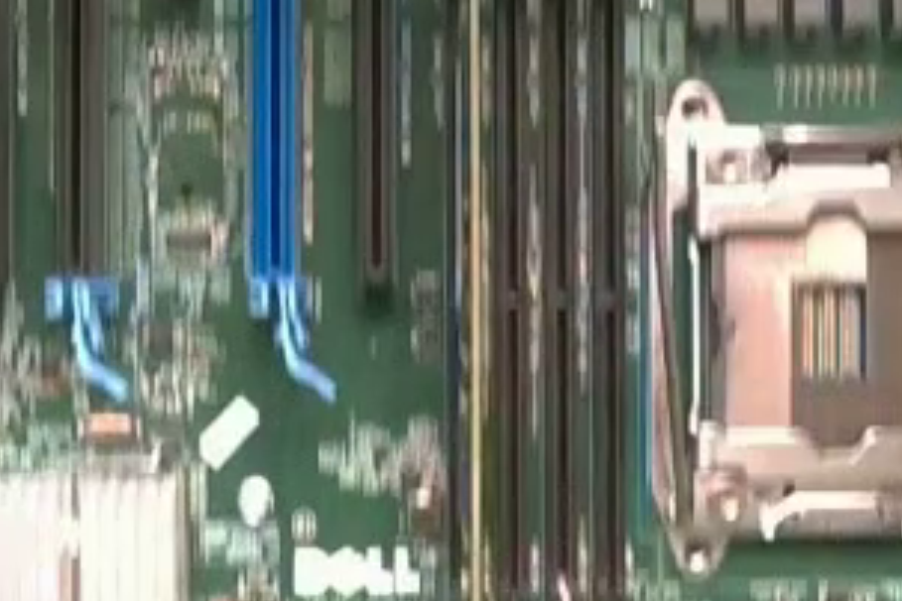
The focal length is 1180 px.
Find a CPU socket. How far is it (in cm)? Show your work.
Location: (826, 296)
Edges: (825, 130), (831, 541)
Size in the image = √((831 − 825)² + (541 − 130)²) = 411 px
Physical size ≈ 8.6 cm
Depth = focal length × physical size ÷ size in the image = 1180 × 8.6 ÷ 411 = 24.7 cm
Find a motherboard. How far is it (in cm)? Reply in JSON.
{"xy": [495, 224], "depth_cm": 24.5}
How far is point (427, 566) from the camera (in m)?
0.247
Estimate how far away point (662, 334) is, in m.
0.244
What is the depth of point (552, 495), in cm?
24.4
